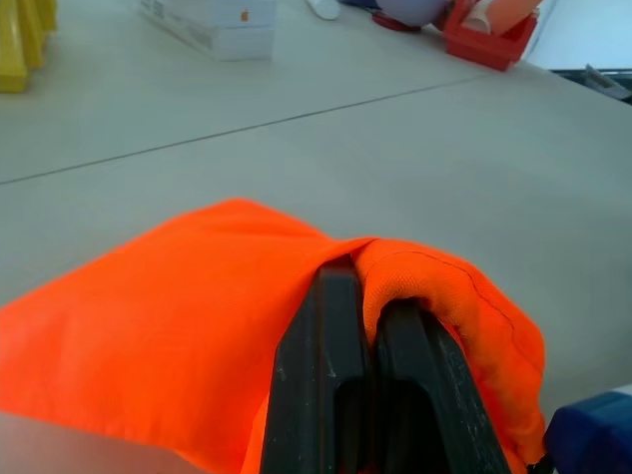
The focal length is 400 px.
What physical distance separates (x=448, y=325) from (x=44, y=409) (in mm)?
116

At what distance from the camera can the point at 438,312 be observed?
7.2cm

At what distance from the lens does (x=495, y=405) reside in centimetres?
8.7

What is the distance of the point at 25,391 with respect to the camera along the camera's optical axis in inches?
4.51

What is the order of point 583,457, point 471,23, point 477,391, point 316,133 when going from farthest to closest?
point 471,23 → point 316,133 → point 583,457 → point 477,391

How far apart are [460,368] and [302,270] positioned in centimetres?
4.2

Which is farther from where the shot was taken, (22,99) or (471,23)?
(471,23)

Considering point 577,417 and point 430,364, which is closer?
point 430,364

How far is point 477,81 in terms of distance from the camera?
0.53 m

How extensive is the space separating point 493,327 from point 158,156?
0.24 meters

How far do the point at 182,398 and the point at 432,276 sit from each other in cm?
7.1

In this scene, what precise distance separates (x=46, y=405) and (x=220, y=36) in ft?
1.20

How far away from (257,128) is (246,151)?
0.04 meters

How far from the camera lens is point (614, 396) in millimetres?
107

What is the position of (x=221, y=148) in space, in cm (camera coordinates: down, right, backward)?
(-6.3, -6.7, -28.1)

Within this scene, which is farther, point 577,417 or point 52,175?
point 52,175

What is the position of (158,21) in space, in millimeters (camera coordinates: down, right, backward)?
(-239, -174, -433)

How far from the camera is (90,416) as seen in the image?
0.358ft

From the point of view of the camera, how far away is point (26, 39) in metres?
0.29

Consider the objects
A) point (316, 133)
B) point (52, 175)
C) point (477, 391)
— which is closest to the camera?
point (477, 391)

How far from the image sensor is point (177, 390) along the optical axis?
3.99 inches

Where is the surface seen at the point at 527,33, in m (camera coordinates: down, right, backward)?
(-0.296, 0.307, -0.568)

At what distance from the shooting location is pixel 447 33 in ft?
1.92
